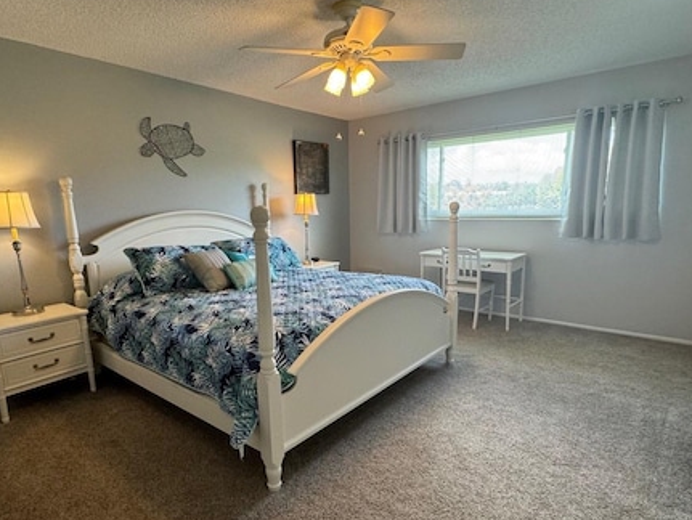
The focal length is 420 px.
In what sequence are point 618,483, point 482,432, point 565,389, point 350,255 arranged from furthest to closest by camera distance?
point 350,255, point 565,389, point 482,432, point 618,483

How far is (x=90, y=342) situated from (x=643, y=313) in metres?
4.56

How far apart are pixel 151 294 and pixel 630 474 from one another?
2.90 meters

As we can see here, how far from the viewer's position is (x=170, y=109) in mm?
3564

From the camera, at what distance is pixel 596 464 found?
2.04 meters

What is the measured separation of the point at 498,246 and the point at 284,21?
3148 mm

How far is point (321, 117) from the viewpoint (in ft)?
16.9

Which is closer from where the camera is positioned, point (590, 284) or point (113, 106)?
point (113, 106)

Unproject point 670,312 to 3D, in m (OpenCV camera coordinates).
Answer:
(2.74, 0.46, 3.78)

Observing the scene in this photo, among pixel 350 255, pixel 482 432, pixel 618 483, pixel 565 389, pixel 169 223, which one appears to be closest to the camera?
pixel 618 483

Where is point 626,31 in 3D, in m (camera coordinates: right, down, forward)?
(1.83, -1.49, 3.01)

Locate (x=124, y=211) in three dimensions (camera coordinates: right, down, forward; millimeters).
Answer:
(-1796, -385, 3300)

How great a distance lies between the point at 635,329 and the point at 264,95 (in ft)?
13.4

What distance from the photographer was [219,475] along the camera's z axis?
1.92m

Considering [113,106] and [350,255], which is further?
[350,255]

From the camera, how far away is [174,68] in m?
3.32

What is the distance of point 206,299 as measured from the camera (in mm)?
2672

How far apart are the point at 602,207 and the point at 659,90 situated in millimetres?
979

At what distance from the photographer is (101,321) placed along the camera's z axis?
281 cm

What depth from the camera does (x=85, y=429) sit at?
2.31 m

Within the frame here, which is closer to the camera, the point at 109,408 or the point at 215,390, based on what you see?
the point at 215,390

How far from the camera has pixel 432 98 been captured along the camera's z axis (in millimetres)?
4618

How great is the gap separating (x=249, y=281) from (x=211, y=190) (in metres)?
1.35
